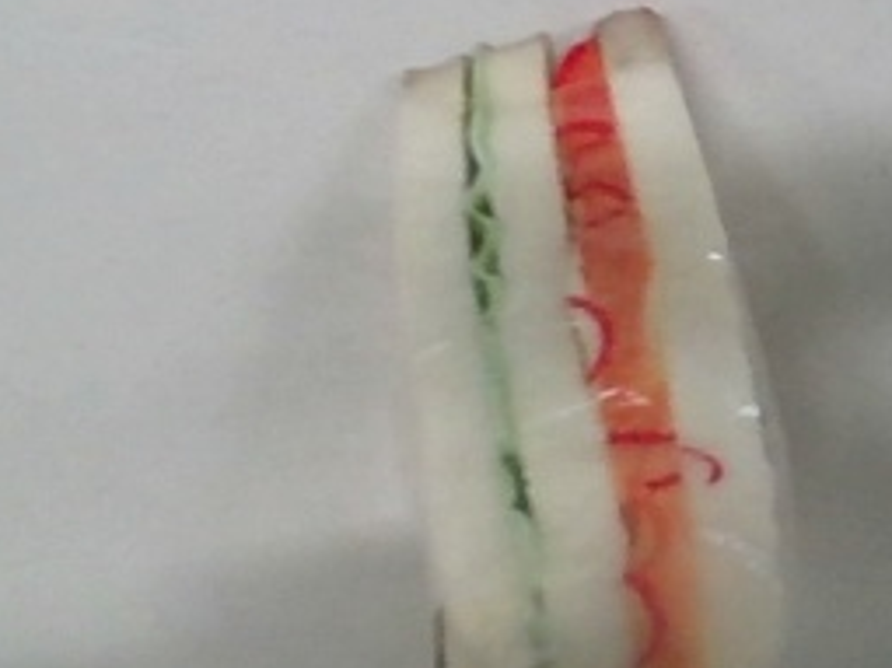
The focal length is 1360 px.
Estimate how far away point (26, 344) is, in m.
0.253
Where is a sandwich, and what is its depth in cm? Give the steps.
Pixel: (592, 575)
Edges: (426, 580), (778, 547)
Span in the image = √((778 - 426)² + (580 - 547)²) = 354 px
True span ≈ 4.9 cm
Distance from the camera = focal length × true span / span in the image = 1360 × 4.9 / 354 = 18.8 cm
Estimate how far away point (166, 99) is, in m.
0.242
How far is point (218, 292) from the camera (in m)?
0.251
